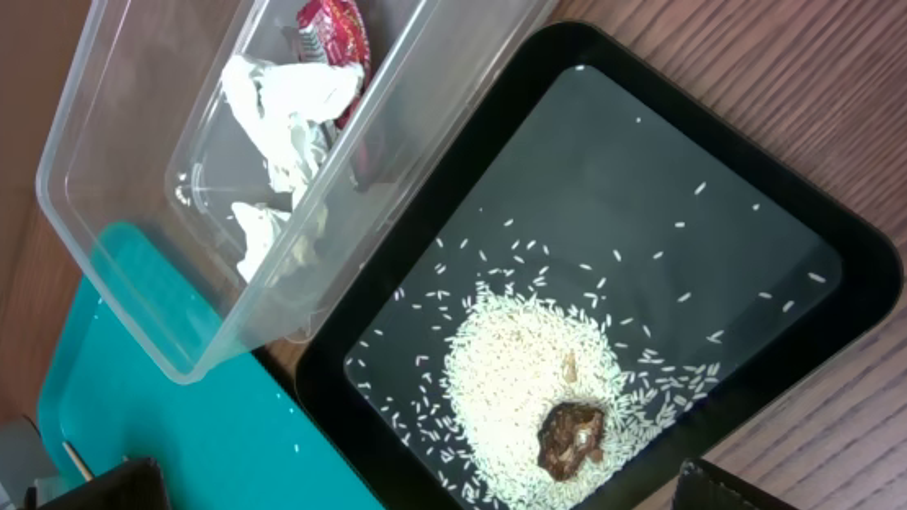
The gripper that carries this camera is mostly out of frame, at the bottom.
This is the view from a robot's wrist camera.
Could you tell me how far to the left or right the black tray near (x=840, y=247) is from the fingers? Say it as you would aloud.
right by nineteen centimetres
Is the black tray beyond where the jaws end up after a 29 centimetres advance along their pointing direction?
no
